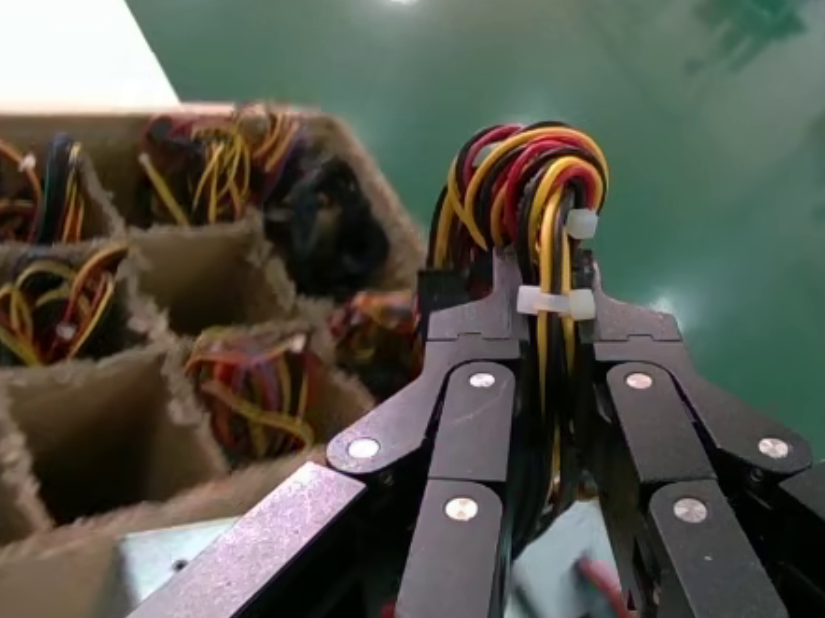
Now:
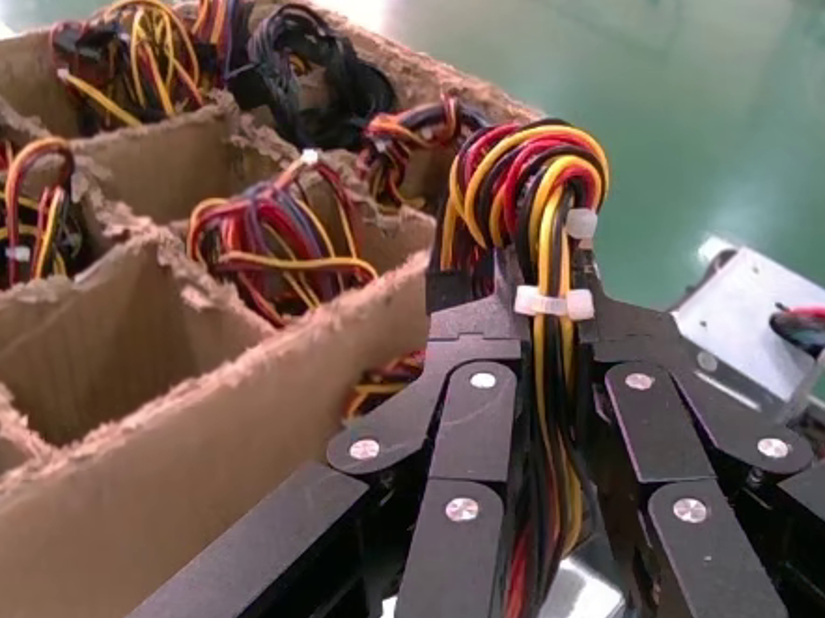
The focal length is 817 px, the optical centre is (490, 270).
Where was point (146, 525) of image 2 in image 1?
[89, 586]
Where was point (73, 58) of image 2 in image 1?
[156, 144]
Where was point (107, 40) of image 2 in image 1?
[187, 149]
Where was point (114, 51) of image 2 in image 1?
[189, 156]
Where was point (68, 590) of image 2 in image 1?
[24, 617]
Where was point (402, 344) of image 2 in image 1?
hidden
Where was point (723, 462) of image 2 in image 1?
on the gripper
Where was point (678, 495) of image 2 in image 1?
on the gripper
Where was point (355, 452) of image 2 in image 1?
on the gripper
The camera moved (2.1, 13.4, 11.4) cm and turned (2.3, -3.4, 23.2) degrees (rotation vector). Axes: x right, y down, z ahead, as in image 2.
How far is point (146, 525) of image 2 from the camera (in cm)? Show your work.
Match in image 1: (89, 586)
Lens distortion: small
Corrected for the turn = (89, 586) rotated by (-2.3, 3.4, -23.2) degrees = (300, 740)
Shift in y = 740 - 525 = 215 px
Pixels from centre = 740 - 270 = 470 px
Depth = (focal length × move down - pixels from centre × move ahead) / shift = (817 × 13.4 - 470 × 11.4) / 215 = (10947.8 - 5358) / 215 = 5589.8 / 215 = 26.0 cm
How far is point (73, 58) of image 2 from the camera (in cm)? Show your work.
Match in image 1: (156, 144)
Lens distortion: small
Corrected for the turn = (156, 144) rotated by (-2.3, 3.4, -23.2) degrees = (195, 307)
Shift in y = 307 - 58 = 249 px
Pixels from centre = 307 - 270 = 37 px
Depth = (focal length × move down - pixels from centre × move ahead) / shift = (817 × 13.4 - 37 × 11.4) / 249 = (10947.8 - 421.8) / 249 = 10526 / 249 = 42.3 cm
